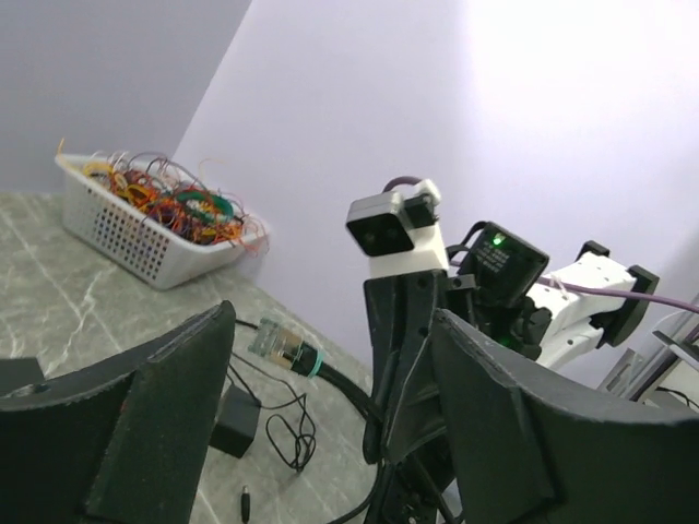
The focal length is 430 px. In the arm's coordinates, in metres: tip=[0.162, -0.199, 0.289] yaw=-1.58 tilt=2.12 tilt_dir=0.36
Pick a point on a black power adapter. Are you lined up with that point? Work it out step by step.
Black power adapter: at (238, 409)
Going straight down, the gripper lands: below the image
Gap right in the image ≈ 0.005 m
Gap up in the image ≈ 0.282 m
Image right, in the arm's axes = (cos(yaw), sin(yaw)) = (cos(-1.58), sin(-1.58)) = (-0.009, -1.000)
Image up, in the arm's axes = (-sin(yaw), cos(yaw)) = (1.000, -0.009)
Move = gap right × image right + gap up × image up = 0.005 × (-0.009, -1.000) + 0.282 × (1.000, -0.009) = (0.282, -0.008) m
Target = tip + move = (0.162, -0.199) + (0.282, -0.008) = (0.444, -0.207) m
Distance to move = √(0.282² + (-0.008)²) = 0.282 m
Lined up (within 0.02 m)? 0.282 ≥ 0.02, so no
